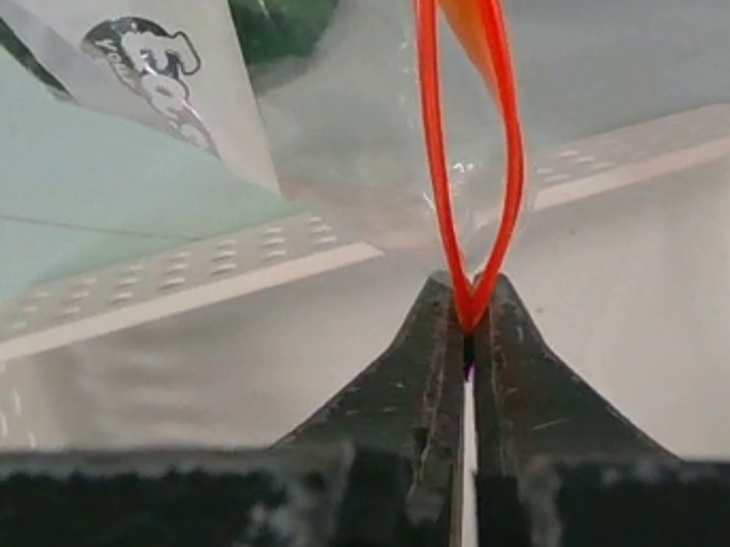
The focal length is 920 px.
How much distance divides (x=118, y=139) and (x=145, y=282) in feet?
0.188

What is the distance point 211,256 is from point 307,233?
0.031 m

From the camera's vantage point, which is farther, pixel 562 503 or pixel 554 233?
pixel 554 233

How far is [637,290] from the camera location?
0.351m

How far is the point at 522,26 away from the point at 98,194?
0.156 m

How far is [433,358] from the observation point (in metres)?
0.103

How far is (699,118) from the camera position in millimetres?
325

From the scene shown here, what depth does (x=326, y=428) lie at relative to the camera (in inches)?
3.42

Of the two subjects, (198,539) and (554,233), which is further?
(554,233)

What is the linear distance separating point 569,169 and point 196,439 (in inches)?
6.49

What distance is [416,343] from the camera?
11.0cm

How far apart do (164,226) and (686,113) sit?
0.634ft

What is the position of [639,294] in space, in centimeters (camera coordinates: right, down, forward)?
(10.8, 0.8, 35.2)

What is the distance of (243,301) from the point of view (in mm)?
332

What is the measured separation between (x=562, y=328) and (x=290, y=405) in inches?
4.19

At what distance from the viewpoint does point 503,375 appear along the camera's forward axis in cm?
9.8

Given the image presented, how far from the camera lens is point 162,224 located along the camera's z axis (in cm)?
32.1

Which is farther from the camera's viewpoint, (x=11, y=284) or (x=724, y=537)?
(x=11, y=284)

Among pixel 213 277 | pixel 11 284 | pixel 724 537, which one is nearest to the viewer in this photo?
pixel 724 537

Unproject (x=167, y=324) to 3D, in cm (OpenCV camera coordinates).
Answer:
(-6.7, 1.7, 33.1)

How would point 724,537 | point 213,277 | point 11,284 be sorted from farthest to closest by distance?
point 11,284 > point 213,277 > point 724,537

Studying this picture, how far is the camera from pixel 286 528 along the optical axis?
0.035 metres

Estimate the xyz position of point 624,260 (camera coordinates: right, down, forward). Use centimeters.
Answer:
(10.1, -0.5, 34.7)
